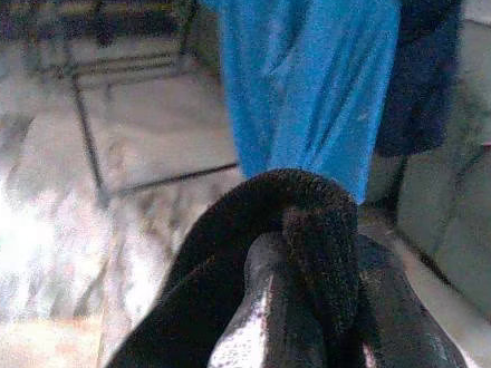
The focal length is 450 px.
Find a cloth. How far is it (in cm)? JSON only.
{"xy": [310, 26], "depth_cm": 81.7}
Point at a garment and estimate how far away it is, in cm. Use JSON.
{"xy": [320, 348], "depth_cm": 5.8}
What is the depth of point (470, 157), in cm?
94.6
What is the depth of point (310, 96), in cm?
88.6
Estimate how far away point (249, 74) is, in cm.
89.5
